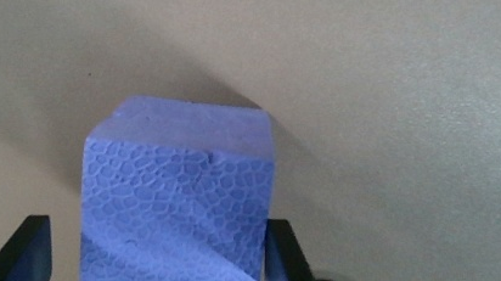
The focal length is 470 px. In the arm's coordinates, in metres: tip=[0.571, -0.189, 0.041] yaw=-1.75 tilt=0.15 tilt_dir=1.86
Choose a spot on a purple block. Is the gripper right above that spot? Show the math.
Purple block: pixel (174, 211)
Where the gripper would land: (157, 251)
Error right in the picture ≈ 0.008 m
Error up in the picture ≈ 0.022 m
Picture right, in the arm's axes = (cos(yaw), sin(yaw)) = (cos(-1.75), sin(-1.75)) = (-0.178, -0.984)
Picture up, in the arm's axes = (-sin(yaw), cos(yaw)) = (0.984, -0.178)
Move = error right × picture right + error up × picture up = 0.008 × (-0.178, -0.984) + 0.022 × (0.984, -0.178) = (0.020, -0.012) m
New position = tip + move = (0.571, -0.189) + (0.020, -0.012) = (0.591, -0.201) m
Length of the move = √(0.020² + (-0.012)²) = 0.023 m
Lined up (within 0.02 m)? 0.023 ≥ 0.02, so no
